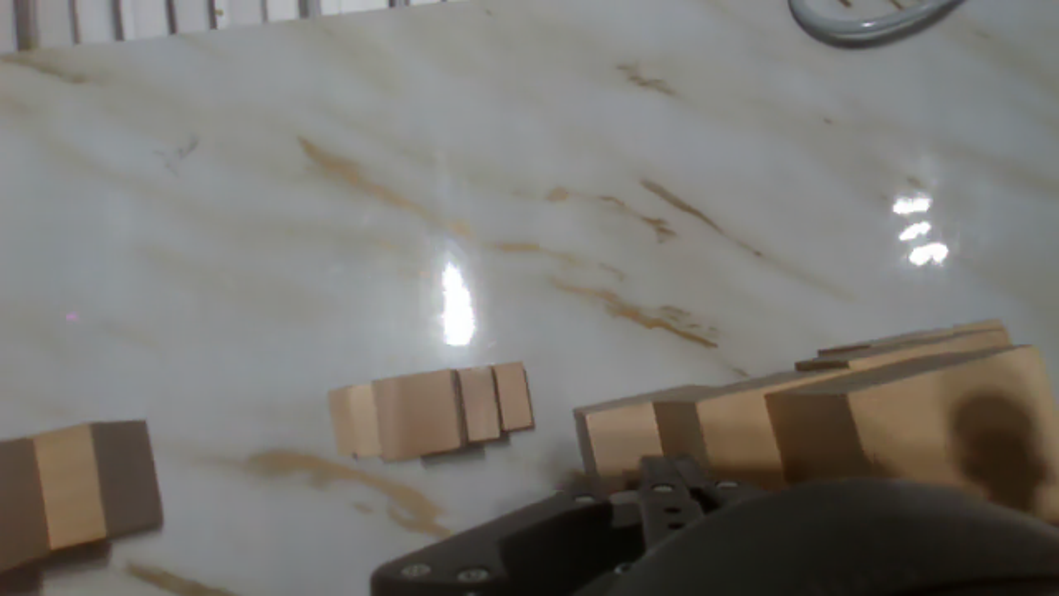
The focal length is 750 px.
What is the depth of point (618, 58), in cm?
38.8
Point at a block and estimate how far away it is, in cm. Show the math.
Position in the image: (480, 398)
Opposite edges: (475, 369), (485, 441)
Span in pixels = √((485 - 475)² + (441 - 369)²) = 73 px
True span ≈ 3.0 cm
Distance from the camera = focal length × true span / span in pixels = 750 × 3.0 / 73 = 30.8 cm
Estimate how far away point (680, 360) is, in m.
0.374
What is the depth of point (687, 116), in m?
0.387
